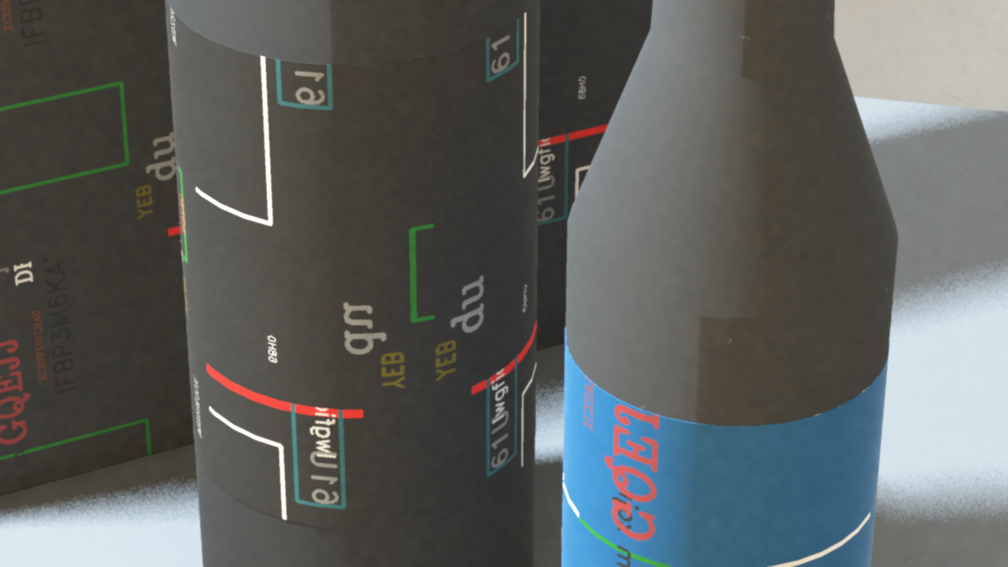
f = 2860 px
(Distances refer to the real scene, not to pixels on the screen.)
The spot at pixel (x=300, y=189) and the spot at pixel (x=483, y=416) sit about 7.1 centimeters from each other.
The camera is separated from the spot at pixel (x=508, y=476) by 62.0 centimeters.
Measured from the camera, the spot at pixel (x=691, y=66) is 48.8 centimeters away.
